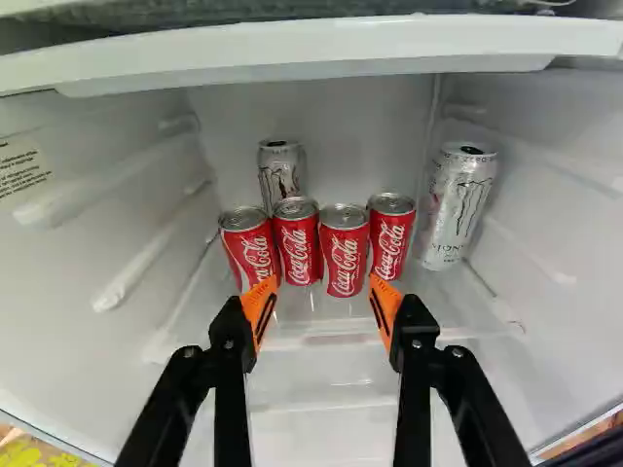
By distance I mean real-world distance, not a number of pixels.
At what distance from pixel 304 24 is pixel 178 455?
19.5cm

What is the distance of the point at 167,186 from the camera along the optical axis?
28.4cm

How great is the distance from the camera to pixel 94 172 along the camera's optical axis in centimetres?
18.8

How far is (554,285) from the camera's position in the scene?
0.671 ft

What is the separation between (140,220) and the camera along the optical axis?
0.779 ft

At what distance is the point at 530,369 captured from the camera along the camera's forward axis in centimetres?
23.2

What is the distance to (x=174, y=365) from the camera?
0.11m

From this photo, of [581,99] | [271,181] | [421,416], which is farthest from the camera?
[271,181]

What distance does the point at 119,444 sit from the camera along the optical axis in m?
0.19

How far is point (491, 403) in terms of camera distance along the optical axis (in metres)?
0.09

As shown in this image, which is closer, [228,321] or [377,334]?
[228,321]

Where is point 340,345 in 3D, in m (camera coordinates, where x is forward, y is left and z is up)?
(0.241, -0.019, -0.106)

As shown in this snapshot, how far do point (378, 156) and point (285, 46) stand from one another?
317 millimetres

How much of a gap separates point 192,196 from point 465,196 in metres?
0.35

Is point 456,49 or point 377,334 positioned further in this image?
point 377,334

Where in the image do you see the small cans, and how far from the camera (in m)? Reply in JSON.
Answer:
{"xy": [346, 254], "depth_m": 0.242}

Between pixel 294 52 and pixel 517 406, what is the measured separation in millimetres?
377

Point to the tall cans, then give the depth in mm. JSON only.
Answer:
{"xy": [458, 210], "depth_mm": 254}

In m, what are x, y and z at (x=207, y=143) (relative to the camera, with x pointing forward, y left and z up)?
(0.371, 0.183, 0.163)
